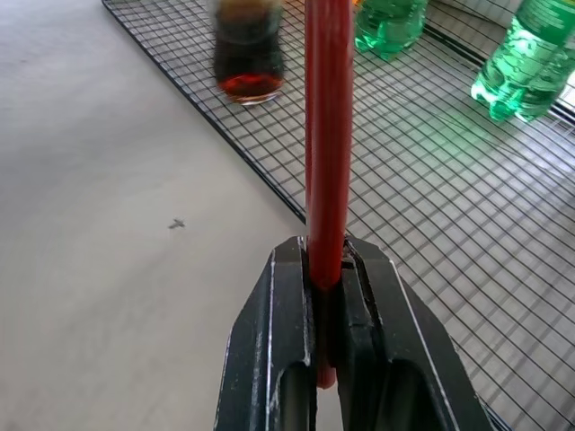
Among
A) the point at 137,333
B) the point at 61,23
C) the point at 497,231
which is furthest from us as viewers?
the point at 61,23

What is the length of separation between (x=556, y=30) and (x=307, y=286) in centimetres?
26.8

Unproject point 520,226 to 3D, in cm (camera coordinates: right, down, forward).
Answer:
(15.2, 0.8, 22.7)

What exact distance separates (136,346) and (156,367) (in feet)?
0.048

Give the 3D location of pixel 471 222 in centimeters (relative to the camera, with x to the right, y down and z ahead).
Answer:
(11.9, 0.5, 22.5)

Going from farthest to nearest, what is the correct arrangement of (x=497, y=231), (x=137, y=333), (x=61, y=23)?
(x=61, y=23), (x=497, y=231), (x=137, y=333)

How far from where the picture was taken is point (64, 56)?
0.913 ft

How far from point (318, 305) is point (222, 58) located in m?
0.235

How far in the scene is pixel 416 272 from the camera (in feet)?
0.657

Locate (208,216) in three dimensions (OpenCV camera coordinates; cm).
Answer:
(-4.3, 0.2, 20.4)

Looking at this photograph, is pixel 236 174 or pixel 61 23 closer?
pixel 236 174

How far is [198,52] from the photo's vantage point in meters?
0.293

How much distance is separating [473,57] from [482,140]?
111mm

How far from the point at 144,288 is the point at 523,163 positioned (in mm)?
268

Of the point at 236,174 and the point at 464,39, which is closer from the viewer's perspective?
the point at 236,174

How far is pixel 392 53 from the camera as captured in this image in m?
0.316

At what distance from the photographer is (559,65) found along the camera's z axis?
0.244 meters

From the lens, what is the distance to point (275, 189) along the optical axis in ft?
0.720

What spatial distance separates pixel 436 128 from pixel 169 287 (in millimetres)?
222

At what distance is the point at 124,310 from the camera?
0.171 meters

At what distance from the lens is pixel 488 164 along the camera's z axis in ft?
0.838

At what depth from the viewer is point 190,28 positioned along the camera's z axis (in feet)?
1.017

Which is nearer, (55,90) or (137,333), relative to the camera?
(137,333)
